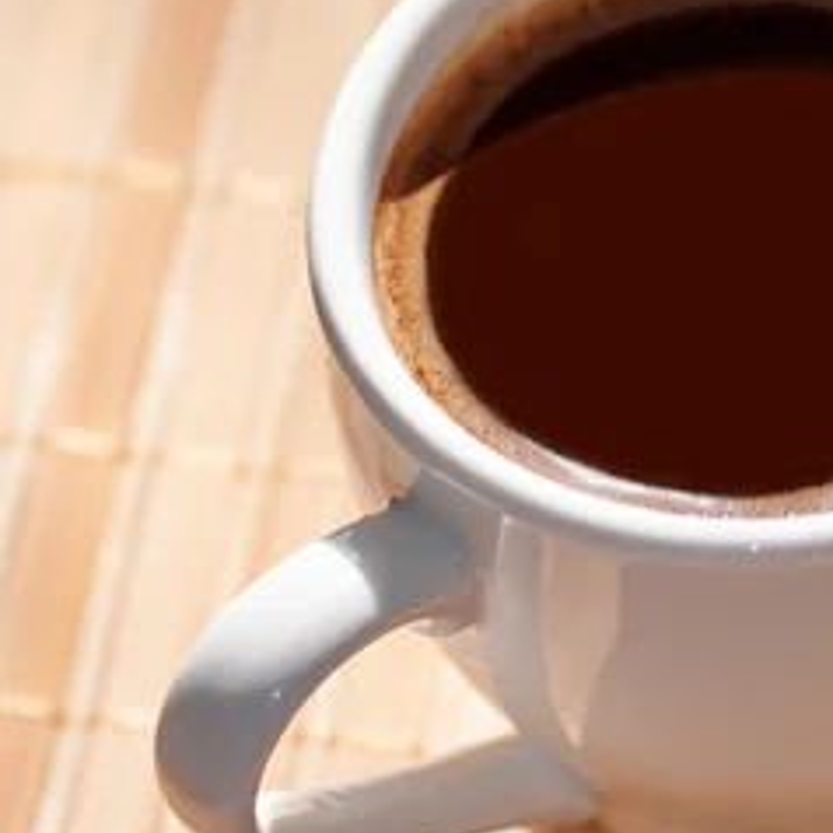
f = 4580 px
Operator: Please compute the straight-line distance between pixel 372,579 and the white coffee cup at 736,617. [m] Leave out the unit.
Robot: 0.032
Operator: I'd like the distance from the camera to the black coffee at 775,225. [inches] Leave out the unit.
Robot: 16.8
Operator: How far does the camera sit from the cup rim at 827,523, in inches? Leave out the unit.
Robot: 15.0
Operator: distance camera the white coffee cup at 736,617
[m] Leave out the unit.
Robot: 0.384
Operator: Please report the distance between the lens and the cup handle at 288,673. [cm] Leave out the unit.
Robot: 38.3
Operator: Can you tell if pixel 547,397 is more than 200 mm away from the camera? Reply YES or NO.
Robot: YES.
